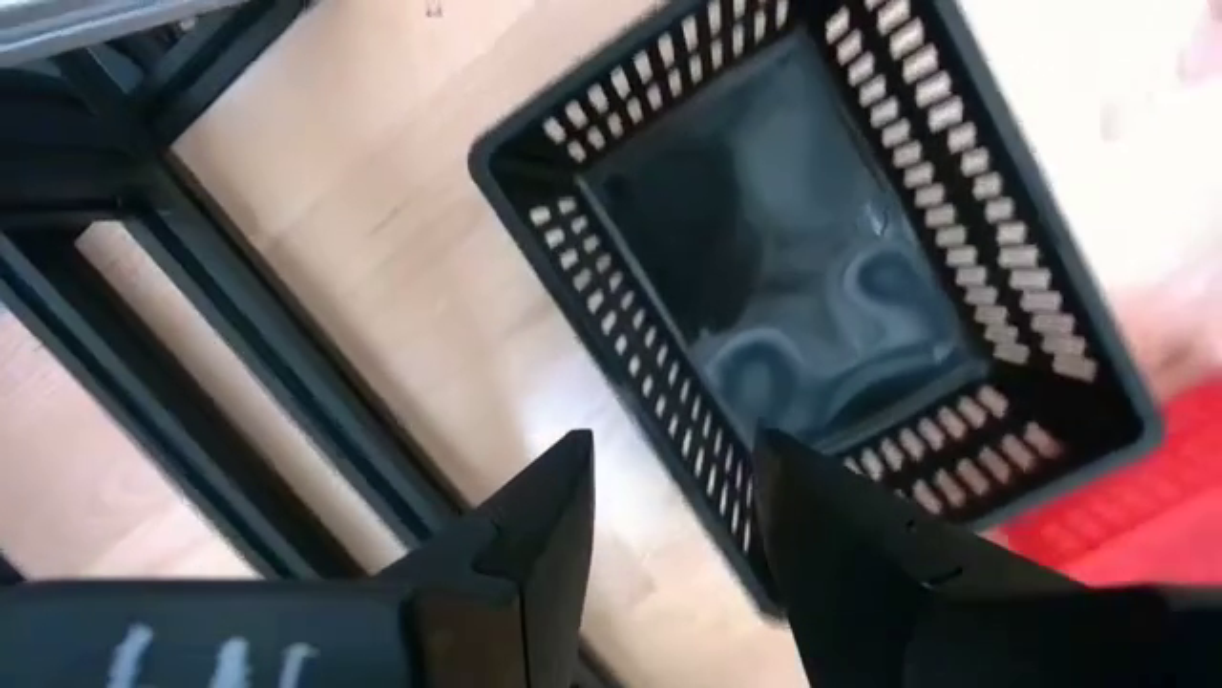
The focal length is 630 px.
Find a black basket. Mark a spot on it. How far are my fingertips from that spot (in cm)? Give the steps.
Where the fingertips would meet: at (677, 455), depth ≈ 10.9 cm
Black basket: at (766, 190), depth ≈ 19.6 cm
Ahead = object depth − fingertip depth = 19.6 − 10.9 = 8.7 cm
Right of the fingertips ≈ 3.7 cm
Down from the fingertips ≈ -6.8 cm
Total distance = √(ahead² + right² + down²) = √(8.7² + 3.7² + (-6.8)²) = 11.6 cm
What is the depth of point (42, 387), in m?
0.23
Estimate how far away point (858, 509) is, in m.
0.07
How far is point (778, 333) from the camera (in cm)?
20.6
